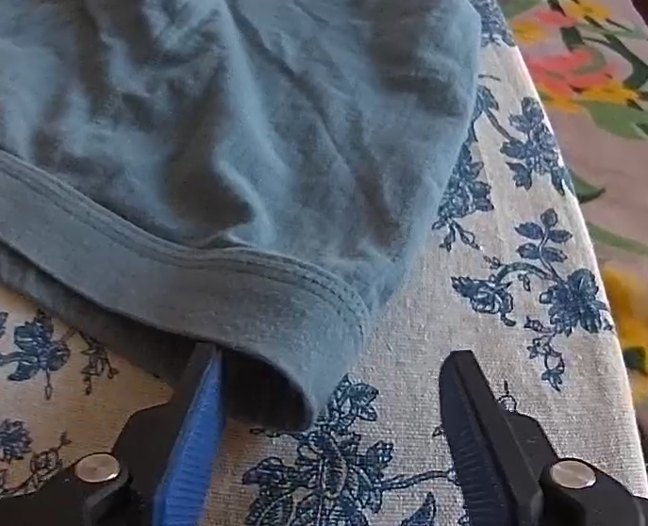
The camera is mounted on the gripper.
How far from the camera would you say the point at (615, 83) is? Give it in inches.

29.4 in or so.

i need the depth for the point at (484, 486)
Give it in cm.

8.3 cm or so.

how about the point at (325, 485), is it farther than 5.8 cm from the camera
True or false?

True.

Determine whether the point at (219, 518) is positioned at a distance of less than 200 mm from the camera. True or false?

True.

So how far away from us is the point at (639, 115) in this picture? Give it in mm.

Close to 695 mm.

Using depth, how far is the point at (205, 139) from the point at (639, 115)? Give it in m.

I get 0.711 m.

